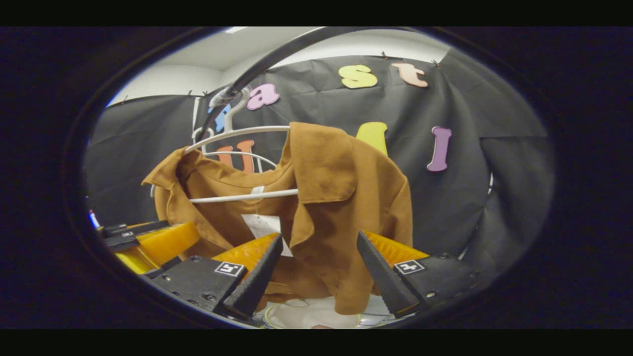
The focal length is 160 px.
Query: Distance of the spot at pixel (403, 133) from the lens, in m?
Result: It's about 0.662 m away.
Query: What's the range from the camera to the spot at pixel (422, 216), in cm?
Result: Its depth is about 75.2 cm.
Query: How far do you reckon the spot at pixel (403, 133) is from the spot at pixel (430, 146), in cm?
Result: It's about 15.6 cm.
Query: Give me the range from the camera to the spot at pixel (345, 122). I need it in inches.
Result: It's 30.3 in away.
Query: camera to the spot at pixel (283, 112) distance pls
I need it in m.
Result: Estimated at 0.931 m.
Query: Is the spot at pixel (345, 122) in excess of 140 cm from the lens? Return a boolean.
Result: false
